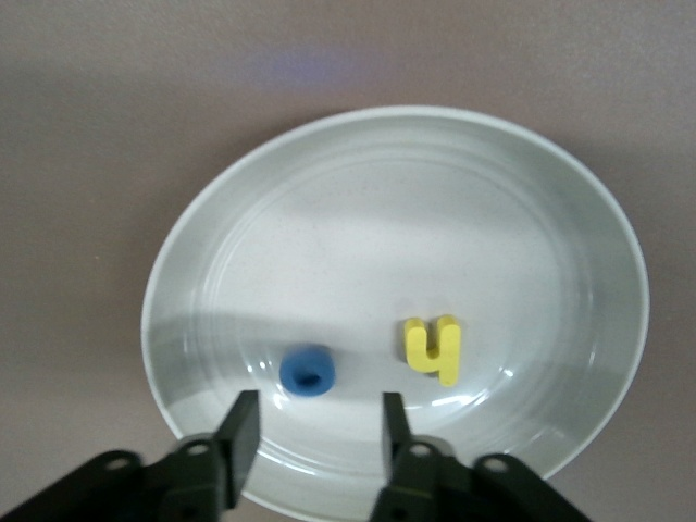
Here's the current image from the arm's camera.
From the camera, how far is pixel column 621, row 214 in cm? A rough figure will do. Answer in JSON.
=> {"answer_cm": 14}
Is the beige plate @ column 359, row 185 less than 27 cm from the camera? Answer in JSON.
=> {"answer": true}
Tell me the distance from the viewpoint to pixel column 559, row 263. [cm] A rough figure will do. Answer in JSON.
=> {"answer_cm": 17}
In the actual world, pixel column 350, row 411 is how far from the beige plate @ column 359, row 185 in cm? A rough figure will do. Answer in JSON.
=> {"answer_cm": 11}
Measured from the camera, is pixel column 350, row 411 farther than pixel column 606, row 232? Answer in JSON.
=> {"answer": true}
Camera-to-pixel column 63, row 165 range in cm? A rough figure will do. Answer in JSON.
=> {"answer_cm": 16}
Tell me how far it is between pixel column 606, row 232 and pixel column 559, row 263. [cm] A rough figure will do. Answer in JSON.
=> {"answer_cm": 2}
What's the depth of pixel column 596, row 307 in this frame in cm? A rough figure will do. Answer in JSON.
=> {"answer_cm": 17}
